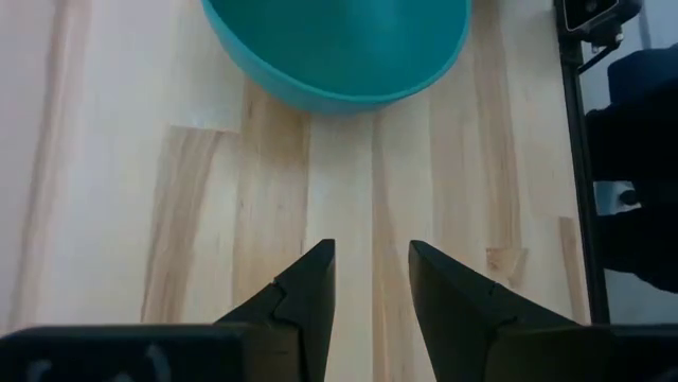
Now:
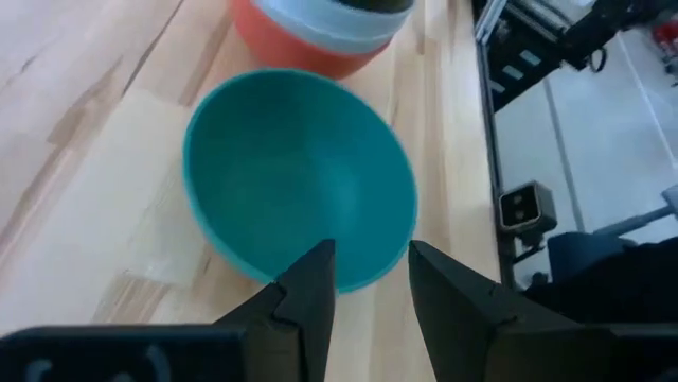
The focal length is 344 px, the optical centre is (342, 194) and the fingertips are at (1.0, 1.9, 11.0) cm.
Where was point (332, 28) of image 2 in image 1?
out of view
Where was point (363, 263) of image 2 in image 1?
[404, 76]
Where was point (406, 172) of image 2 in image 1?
out of view
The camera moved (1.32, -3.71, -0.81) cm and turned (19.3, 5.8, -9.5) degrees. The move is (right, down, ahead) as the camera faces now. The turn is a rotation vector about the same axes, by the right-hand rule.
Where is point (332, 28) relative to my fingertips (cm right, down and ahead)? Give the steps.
Match in image 1: out of view, so can't triangulate
Depth ≈ 24.1 cm
Right of the camera = (x - centre x) * depth / focal length = (332 - 342) * 24.1 / 344 = -0.7 cm
Down from the camera = (y - centre y) * depth / focal length = (28 - 194) * 24.1 / 344 = -11.6 cm
Offset = (right, down, depth) - fingertips = (-0.7, -11.6, 24.1) - (1.0, 1.9, 11.0) = (-1.7, -13.5, 13.1) cm
Between the fingers? no
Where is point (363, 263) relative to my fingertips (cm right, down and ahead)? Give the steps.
Match in image 1: (404, 76)
Lens distortion: small
With the camera's turn undone = (404, 76) rotated by (-19.3, -5.8, 9.5) degrees = (374, 205)
Disparity in y = 205 - 263 = -58 px
Pixels from centre = 205 - 194 = 11 px
Depth = (focal length * move down - pixels from centre * move ahead) / disparity = (344 * (-3.71) - 11 * (-0.81)) / (-58) = (-1276.24 - (-8.91)) / (-58) = -1267.33 / (-58) = 21.9 cm
Right of the camera = (x - centre x) * depth / focal length = (363 - 342) * 21.9 / 344 = 1.3 cm
Down from the camera = (y - centre y) * depth / focal length = (263 - 194) * 21.9 / 344 = 4.4 cm
Offset = (right, down, depth) - fingertips = (1.3, 4.4, 21.9) - (1.0, 1.9, 11.0) = (0.3, 2.5, 10.9) cm
Between the fingers? no
